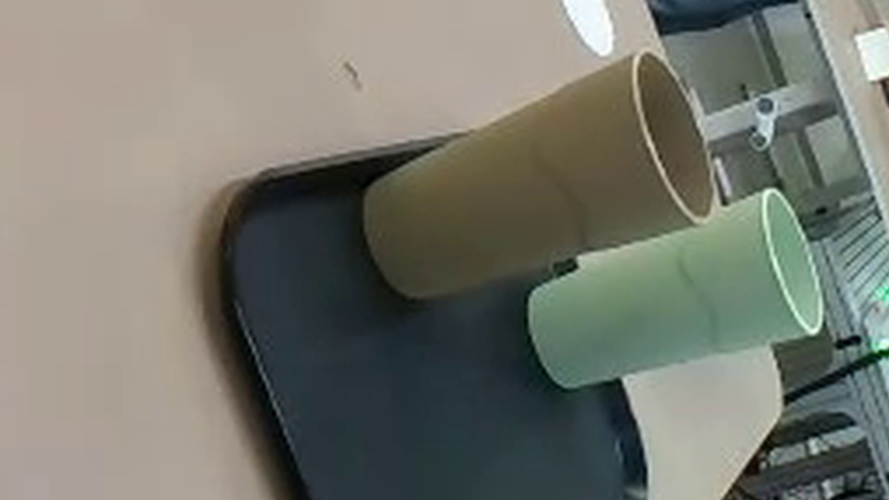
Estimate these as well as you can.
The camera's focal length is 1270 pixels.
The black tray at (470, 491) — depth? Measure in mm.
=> ~639 mm
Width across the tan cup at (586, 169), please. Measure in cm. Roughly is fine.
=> ~7 cm
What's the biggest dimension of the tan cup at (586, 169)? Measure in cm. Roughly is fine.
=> ~17 cm
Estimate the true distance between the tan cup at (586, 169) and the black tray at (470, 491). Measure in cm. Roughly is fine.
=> ~19 cm
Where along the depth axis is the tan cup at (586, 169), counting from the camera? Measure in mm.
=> ~552 mm
